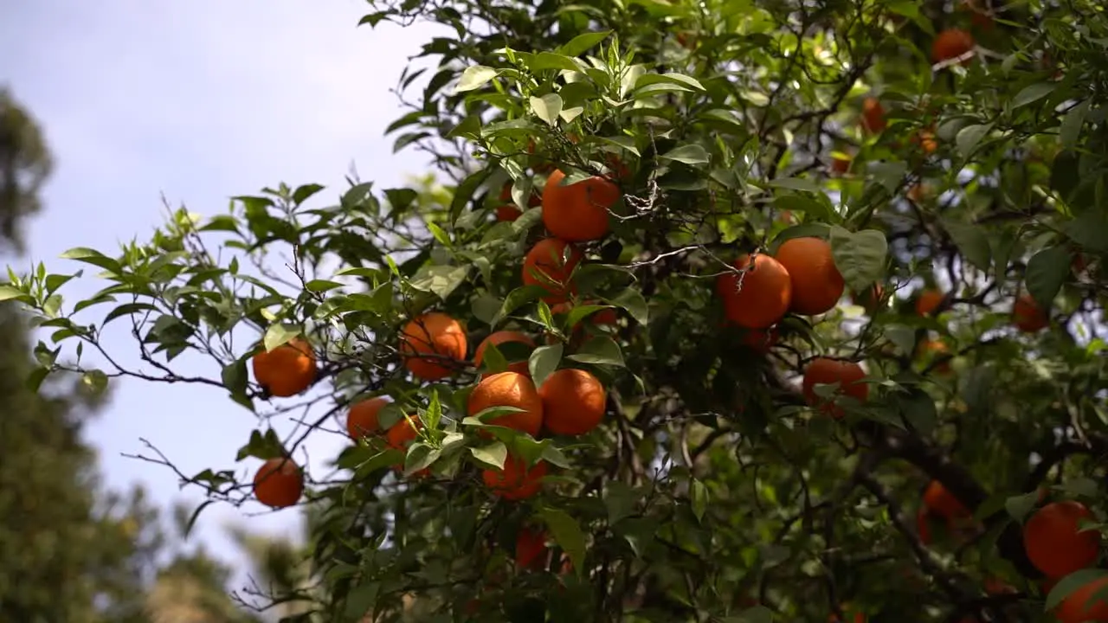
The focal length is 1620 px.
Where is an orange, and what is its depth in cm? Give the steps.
Position in the image: (1060, 539)
Edge pixels: (1043, 507), (1077, 568)
Size in the image = sqrt((1077 - 1043)^2 + (568 - 507)^2) = 70 px
Physical size ≈ 7.2 cm
Depth = focal length * physical size / size in the image = 1620 * 7.2 / 70 = 166.6 cm
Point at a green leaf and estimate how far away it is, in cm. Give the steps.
Position in the image: (566, 536)
Edge pixels: (550, 508), (584, 568)
Size in the image = sqrt((584 - 550)^2 + (568 - 508)^2) = 69 px
Physical size ≈ 6.2 cm
Depth = focal length * physical size / size in the image = 1620 * 6.2 / 69 = 145.6 cm
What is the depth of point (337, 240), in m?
1.87
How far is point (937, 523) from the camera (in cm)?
208.3
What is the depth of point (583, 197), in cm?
151.5
